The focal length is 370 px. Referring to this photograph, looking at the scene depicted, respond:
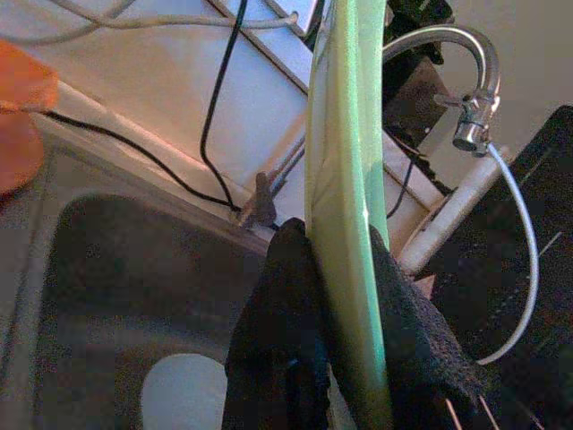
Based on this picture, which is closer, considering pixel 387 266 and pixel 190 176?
pixel 387 266

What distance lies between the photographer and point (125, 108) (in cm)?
41.7

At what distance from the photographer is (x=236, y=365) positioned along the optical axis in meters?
0.06

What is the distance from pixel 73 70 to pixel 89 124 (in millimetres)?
56

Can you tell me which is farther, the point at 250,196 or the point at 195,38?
the point at 250,196

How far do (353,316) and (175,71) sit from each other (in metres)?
0.42

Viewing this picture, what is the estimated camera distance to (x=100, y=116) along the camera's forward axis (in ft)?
1.33

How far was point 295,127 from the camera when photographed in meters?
0.52

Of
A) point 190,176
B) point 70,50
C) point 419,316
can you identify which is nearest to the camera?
point 419,316

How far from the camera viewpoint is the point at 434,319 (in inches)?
2.49

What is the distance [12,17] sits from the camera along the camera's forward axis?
33.3cm

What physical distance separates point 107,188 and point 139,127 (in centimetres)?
12.2

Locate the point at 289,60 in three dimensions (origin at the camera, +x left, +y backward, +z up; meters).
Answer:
(0.003, -0.446, 0.192)

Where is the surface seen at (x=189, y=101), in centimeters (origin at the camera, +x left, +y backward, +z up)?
(12.5, -44.0, 14.0)

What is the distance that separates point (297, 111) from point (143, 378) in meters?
0.38

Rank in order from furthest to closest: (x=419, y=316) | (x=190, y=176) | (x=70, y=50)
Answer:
(x=190, y=176), (x=70, y=50), (x=419, y=316)

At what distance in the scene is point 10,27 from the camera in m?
0.34

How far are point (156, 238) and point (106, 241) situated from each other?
5.5cm

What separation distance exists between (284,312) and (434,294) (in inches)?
22.94

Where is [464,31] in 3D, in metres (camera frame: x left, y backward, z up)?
(-0.182, -0.382, 0.196)

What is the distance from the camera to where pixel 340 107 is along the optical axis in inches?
2.48

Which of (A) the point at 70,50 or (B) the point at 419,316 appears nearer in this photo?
(B) the point at 419,316

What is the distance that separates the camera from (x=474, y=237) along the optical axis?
0.58 meters
